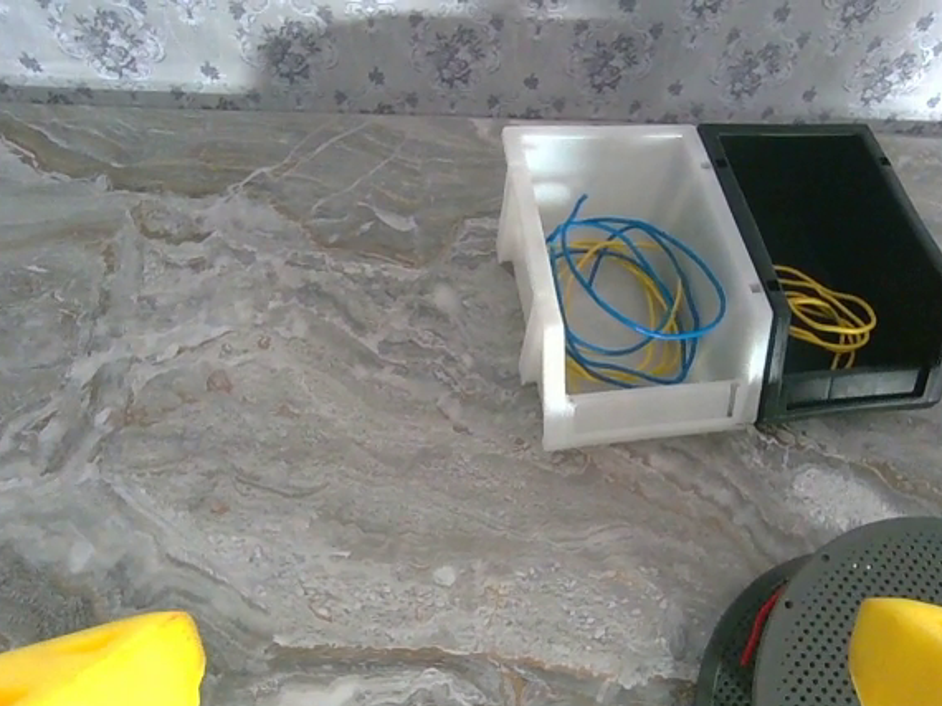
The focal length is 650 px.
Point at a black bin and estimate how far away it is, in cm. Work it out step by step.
Pixel: (822, 207)
Edges: (815, 127), (873, 407)
Size in the image = √((873 − 815)² + (407 − 127)²) = 286 px
Physical size ≈ 18.1 cm
Depth = focal length × physical size ÷ size in the image = 650 × 18.1 ÷ 286 = 41.1 cm
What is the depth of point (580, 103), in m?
0.514
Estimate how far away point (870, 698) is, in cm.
9.0
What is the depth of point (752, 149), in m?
0.408
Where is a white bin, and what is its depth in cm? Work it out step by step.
Pixel: (648, 174)
Edges: (617, 127), (652, 436)
Size in the image = √((652 − 617)² + (436 − 127)²) = 311 px
Physical size ≈ 18.5 cm
Depth = focal length × physical size ÷ size in the image = 650 × 18.5 ÷ 311 = 38.7 cm
